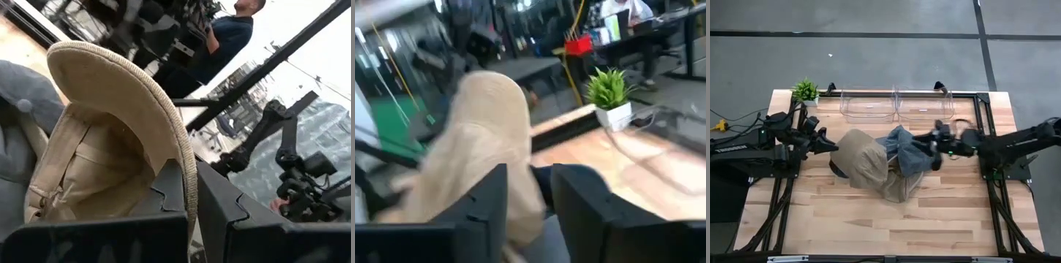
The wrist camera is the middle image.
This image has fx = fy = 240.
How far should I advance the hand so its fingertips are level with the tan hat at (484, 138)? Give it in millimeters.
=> Around 164 mm forward.
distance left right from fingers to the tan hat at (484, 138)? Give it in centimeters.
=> 4.1 cm left, more or less.
